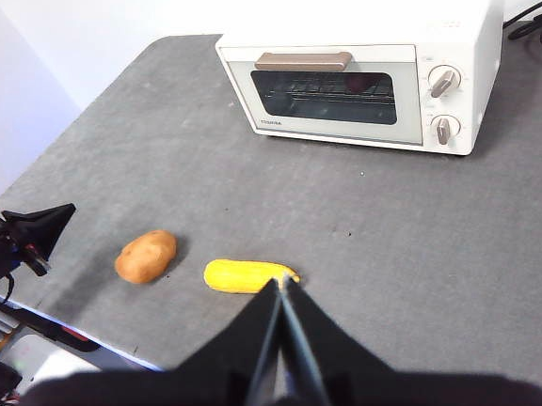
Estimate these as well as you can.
1. Is point (501, 126) less than 40 cm away from where the picture was taken?
a) Yes b) No
b)
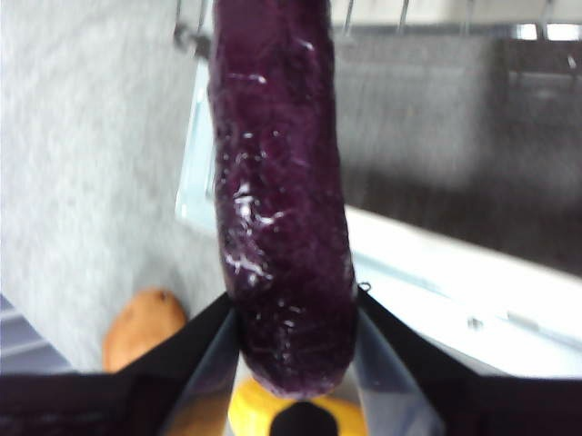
2. Is point (479, 170) less than 32 cm away from where the picture was taken?
a) No b) Yes
b)
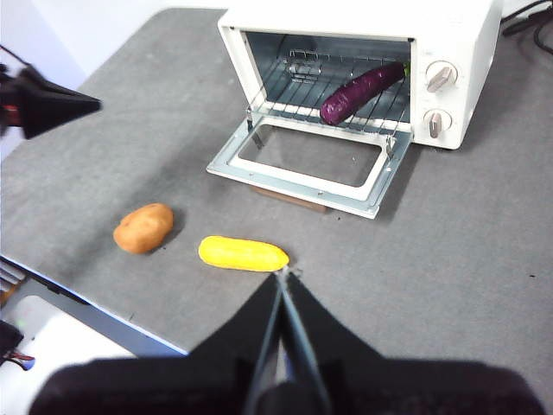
3. Is point (354, 33) less than 85 cm away from where the picture was taken?
a) No b) Yes
b)
